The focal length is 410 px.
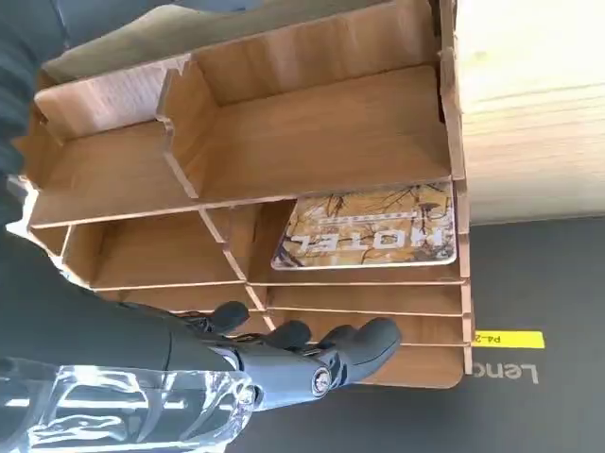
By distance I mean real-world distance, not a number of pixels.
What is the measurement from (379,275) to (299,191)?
55 millimetres

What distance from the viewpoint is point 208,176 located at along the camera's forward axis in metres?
0.164

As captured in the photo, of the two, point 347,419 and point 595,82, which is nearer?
point 595,82

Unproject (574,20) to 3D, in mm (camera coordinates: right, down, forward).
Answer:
(107, -82, 161)

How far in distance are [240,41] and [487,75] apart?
115 mm

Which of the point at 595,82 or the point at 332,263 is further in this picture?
the point at 595,82

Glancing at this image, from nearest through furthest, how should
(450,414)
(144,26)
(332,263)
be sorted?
(332,263) < (144,26) < (450,414)

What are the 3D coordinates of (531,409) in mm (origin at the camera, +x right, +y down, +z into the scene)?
(132, 106, 234)

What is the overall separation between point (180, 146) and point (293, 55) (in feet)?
0.183

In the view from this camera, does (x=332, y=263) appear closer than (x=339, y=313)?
Yes

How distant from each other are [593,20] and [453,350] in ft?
0.528

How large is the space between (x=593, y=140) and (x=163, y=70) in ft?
0.760

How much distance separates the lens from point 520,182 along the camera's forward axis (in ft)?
0.913

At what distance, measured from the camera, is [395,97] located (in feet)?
0.488

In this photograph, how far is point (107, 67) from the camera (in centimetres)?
19.9

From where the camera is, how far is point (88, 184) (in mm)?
191

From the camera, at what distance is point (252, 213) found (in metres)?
0.200

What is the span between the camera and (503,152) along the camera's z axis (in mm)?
246

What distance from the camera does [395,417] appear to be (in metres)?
0.256

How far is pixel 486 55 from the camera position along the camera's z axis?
18.0cm

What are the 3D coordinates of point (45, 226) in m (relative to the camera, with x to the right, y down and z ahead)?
(-0.122, 0.000, 0.192)

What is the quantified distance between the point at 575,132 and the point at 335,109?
154 mm

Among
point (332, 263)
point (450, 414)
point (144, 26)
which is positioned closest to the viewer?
point (332, 263)
